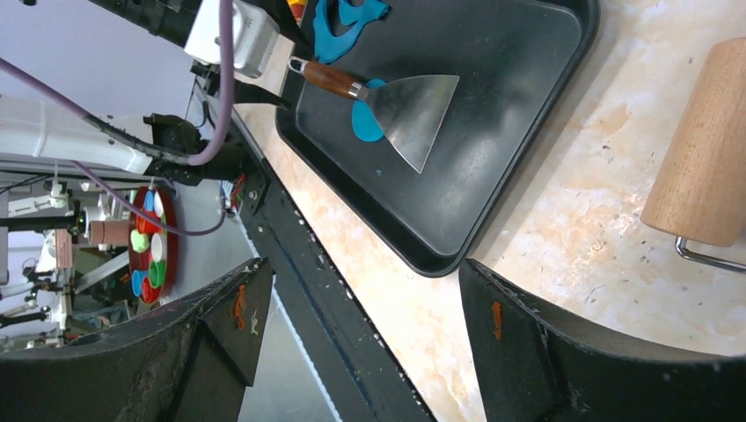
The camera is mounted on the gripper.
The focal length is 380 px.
Operator: Which vertical edge of the picture, right or left, is furthest from the black tray seen at (511, 44)?
Robot: left
Operator: A card covers exactly one half of the image, right or left. Which half must it be if the wooden roller seen at (695, 207) is showing?
Robot: left
Operator: Which half of the photo would you search to find the wooden roller seen at (695, 207), right or left?
Robot: right
